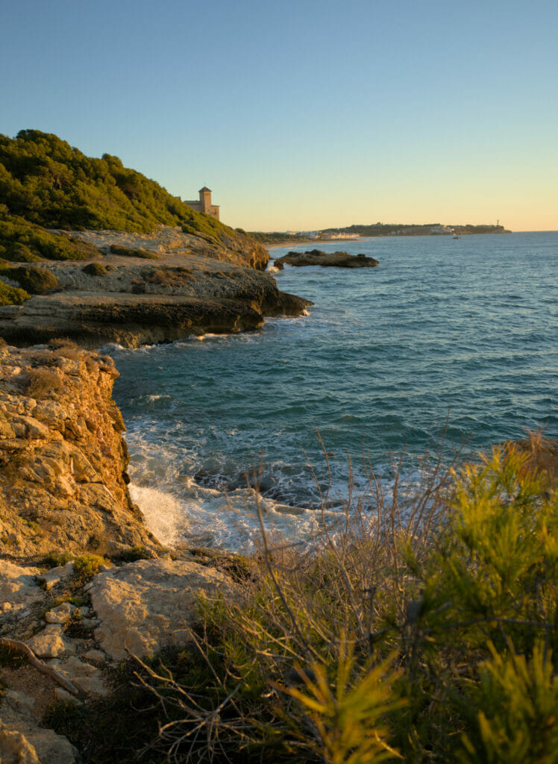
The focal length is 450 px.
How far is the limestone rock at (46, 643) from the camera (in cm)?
351.8
